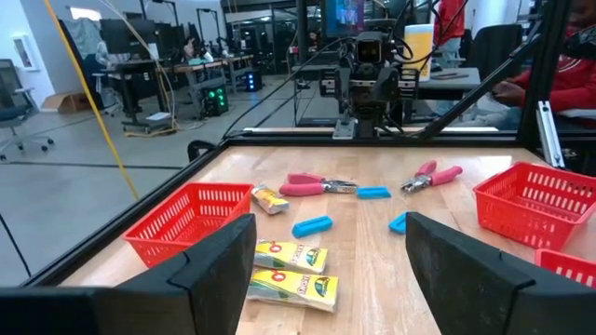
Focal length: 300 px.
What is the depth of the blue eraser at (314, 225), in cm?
42.4
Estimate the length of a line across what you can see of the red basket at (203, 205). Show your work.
Physical size ~ 16.2 cm
Edges: (133, 247), (241, 184)
Size in the image = sqrt((241 - 133)**2 + (247 - 184)**2) = 125 px
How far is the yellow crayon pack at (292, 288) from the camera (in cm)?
29.1
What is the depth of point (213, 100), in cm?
462.5
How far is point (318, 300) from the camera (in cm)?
29.0
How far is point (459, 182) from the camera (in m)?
0.537
